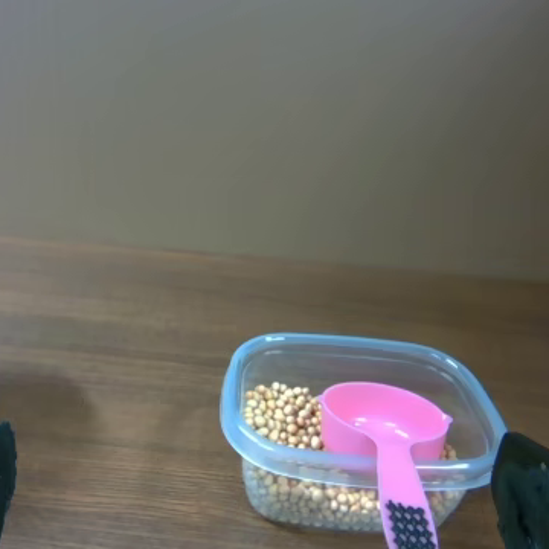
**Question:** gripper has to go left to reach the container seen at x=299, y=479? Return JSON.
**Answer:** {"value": false}

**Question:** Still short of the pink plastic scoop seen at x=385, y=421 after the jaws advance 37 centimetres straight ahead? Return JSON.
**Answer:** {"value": false}

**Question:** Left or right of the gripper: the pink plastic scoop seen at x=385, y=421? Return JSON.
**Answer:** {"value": "right"}

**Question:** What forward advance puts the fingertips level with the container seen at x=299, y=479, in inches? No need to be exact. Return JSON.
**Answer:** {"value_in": 5}

